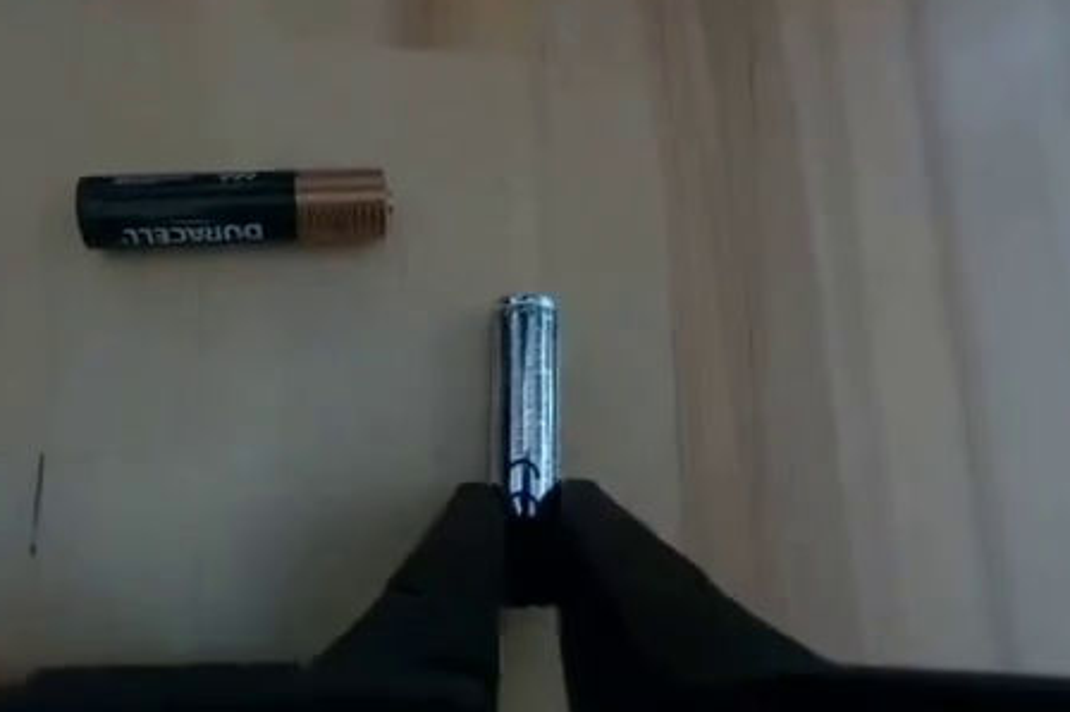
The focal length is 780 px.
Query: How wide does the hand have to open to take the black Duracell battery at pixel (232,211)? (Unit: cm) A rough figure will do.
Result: Roughly 1 centimetre
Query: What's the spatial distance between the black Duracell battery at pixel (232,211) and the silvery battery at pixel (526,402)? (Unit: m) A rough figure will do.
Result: Roughly 0.05 metres
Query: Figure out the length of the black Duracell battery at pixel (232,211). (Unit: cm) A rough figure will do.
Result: Roughly 4 centimetres
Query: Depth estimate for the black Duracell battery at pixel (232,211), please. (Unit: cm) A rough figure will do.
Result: Roughly 11 centimetres
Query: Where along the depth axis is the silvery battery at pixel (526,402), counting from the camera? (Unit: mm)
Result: Roughly 109 millimetres
